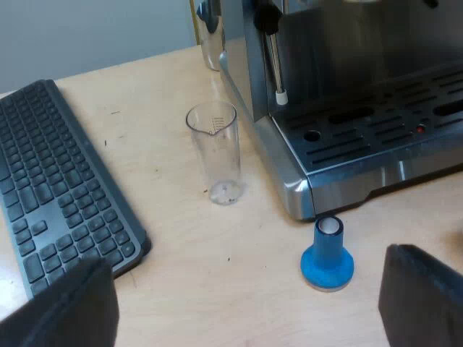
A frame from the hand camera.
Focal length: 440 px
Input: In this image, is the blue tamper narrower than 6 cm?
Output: yes
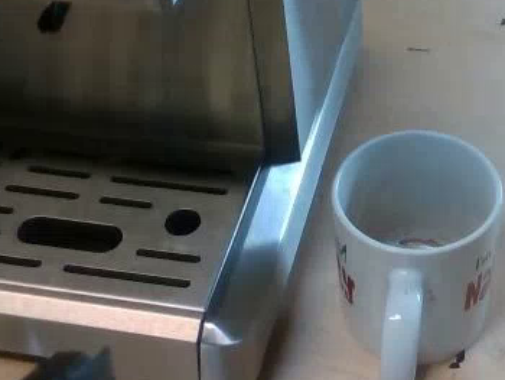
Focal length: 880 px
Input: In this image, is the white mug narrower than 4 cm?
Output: no
